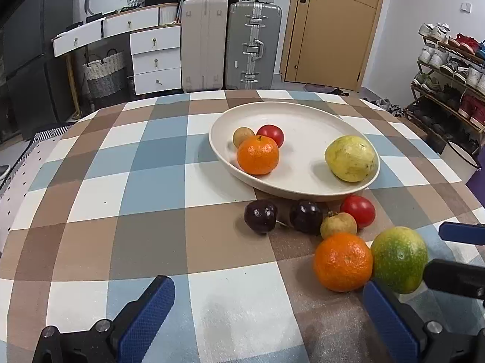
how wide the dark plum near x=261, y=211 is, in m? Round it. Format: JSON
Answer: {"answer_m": 0.03}
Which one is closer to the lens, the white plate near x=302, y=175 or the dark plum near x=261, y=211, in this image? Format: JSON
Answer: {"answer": "dark plum"}
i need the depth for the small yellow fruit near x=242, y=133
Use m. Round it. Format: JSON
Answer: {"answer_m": 0.30}
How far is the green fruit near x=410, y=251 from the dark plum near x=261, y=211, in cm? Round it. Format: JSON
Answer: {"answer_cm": 14}
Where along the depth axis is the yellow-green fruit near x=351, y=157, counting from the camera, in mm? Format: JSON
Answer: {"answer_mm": 264}
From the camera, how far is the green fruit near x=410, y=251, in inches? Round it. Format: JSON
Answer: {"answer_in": 6}
